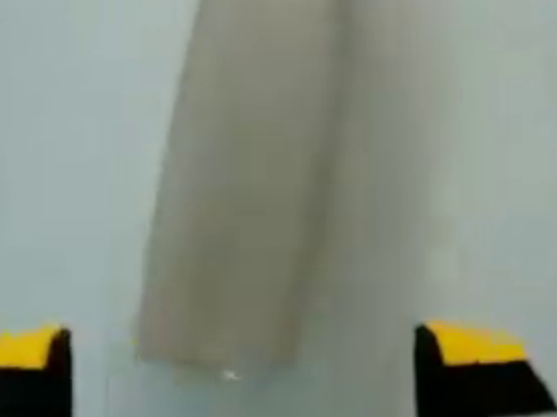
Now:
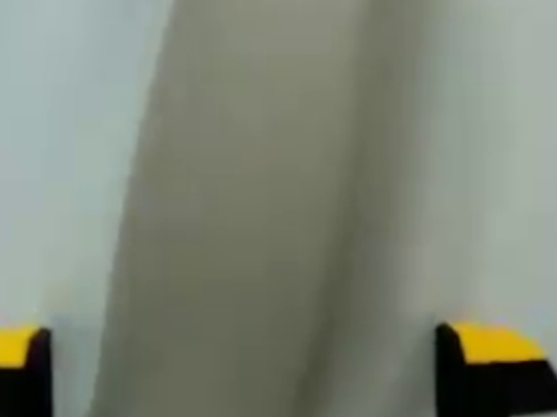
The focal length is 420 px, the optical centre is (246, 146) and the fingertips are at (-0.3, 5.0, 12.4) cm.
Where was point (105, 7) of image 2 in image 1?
[140, 17]
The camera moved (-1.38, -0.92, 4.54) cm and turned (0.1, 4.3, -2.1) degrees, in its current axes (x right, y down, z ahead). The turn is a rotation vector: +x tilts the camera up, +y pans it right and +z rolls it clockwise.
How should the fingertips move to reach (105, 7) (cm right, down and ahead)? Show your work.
Same point in image 1: (140, 17)
Lens distortion: too large to triangulate
Estimated depth ≈ 13.0 cm
Right of the camera ≈ -4.7 cm
Down from the camera ≈ -4.7 cm
From the fingertips = (right, down, depth) - fingertips = (-4.7, -4.7, 13.0) - (-0.3, 5.0, 12.4) = (-4.4, -9.7, 0.6) cm
If I closed now, would that point be between the fingertips? no
